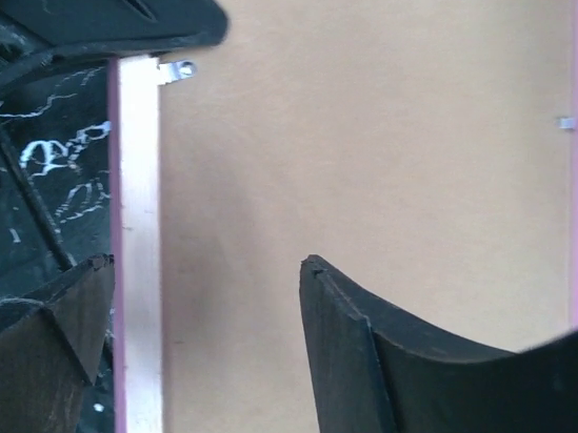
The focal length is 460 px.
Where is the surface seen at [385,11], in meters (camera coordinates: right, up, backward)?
(0.047, 0.101, -0.229)

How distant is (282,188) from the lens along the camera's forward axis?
0.654 feet

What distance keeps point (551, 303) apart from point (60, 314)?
0.325 meters

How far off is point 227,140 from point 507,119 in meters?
0.194

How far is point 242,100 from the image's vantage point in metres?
0.188

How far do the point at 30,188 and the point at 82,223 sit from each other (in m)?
0.050

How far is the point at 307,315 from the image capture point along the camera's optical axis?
5.58 inches

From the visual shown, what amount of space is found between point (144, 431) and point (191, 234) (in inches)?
3.05

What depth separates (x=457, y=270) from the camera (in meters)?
0.268

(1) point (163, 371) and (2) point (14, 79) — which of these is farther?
(1) point (163, 371)

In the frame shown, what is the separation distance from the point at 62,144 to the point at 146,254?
8.42 inches

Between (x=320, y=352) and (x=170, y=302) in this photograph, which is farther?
(x=170, y=302)

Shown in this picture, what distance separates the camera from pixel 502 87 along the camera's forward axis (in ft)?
0.959

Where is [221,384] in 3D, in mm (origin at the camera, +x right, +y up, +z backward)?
(-28, -69, -186)

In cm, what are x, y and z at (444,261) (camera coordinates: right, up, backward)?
(8.3, -2.4, -26.1)

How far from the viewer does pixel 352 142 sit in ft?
0.722

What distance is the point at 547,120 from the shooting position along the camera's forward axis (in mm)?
320

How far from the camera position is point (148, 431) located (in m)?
0.171

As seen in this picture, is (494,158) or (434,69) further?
(494,158)

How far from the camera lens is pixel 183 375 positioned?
0.177m

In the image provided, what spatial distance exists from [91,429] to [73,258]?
137 millimetres

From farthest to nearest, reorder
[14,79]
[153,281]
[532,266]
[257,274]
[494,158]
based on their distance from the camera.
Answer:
[532,266]
[494,158]
[257,274]
[153,281]
[14,79]

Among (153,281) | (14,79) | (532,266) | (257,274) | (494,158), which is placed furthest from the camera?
(532,266)
